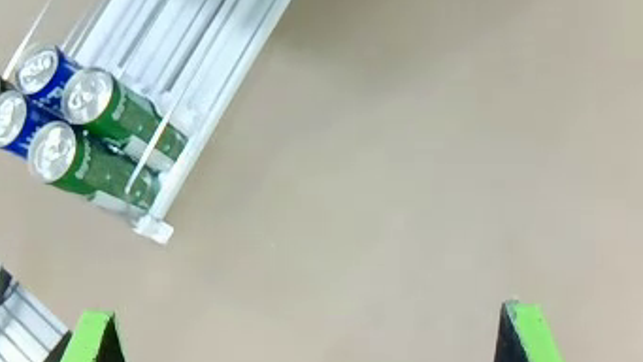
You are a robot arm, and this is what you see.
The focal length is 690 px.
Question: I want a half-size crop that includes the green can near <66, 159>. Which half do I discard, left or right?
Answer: right

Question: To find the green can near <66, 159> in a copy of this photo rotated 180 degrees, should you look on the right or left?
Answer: right

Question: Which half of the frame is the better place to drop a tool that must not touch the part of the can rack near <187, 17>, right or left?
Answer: right

